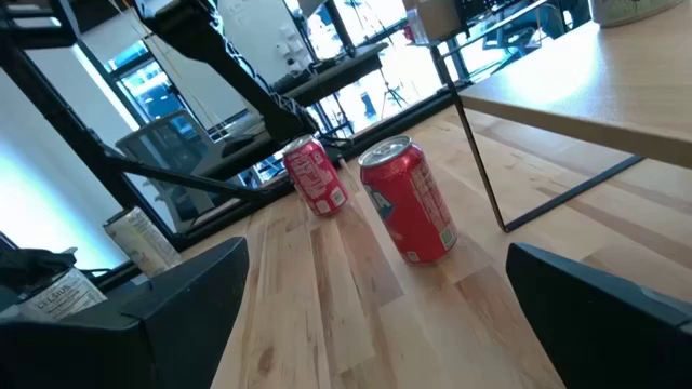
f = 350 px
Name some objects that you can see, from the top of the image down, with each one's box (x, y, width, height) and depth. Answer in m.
- mesh office chair: [482, 25, 54, 46]; 3.271 m
- red soda can: [358, 135, 98, 129]; 0.312 m
- white can: [104, 207, 79, 71]; 0.543 m
- white can: [18, 268, 89, 54]; 0.365 m

